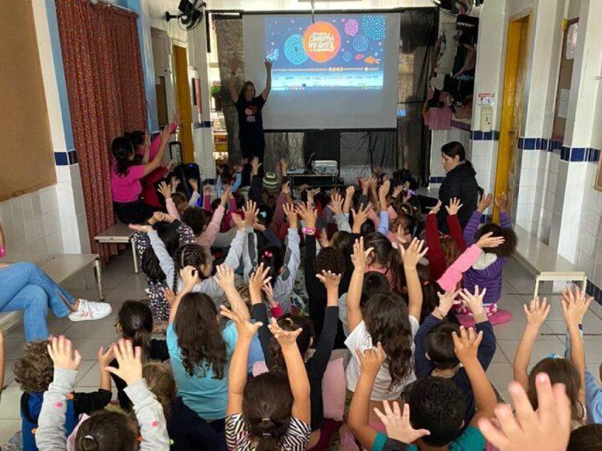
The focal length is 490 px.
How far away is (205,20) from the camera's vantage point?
7873 mm

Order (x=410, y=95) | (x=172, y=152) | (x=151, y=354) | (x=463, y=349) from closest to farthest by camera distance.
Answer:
(x=463, y=349), (x=151, y=354), (x=172, y=152), (x=410, y=95)

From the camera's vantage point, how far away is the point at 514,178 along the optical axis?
550 cm

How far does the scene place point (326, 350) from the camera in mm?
1879

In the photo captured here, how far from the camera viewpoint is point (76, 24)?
4.30m

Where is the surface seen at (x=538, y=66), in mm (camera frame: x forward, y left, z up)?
(4879, -2398, 1604)

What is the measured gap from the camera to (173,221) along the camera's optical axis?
3.42 m

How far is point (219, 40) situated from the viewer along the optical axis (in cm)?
807

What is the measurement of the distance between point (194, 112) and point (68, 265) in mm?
4739

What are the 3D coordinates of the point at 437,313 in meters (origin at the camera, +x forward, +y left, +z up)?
(2.03, -0.57, -0.37)

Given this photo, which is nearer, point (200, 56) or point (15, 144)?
point (15, 144)

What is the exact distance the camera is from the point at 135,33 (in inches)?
221

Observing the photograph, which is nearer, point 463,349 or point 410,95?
point 463,349

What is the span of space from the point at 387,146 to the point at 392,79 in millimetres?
1264

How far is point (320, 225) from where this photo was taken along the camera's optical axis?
4.00 meters

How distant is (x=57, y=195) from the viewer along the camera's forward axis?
430 centimetres

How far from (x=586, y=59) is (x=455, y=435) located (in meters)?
3.45

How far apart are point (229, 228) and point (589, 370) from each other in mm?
2870

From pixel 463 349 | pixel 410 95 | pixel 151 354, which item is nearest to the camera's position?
pixel 463 349

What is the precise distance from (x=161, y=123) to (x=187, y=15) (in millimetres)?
1629

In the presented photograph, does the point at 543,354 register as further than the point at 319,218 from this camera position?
No

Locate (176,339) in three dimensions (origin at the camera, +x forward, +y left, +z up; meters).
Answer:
(2.03, 0.52, -0.47)

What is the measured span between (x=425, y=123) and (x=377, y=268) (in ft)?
18.7
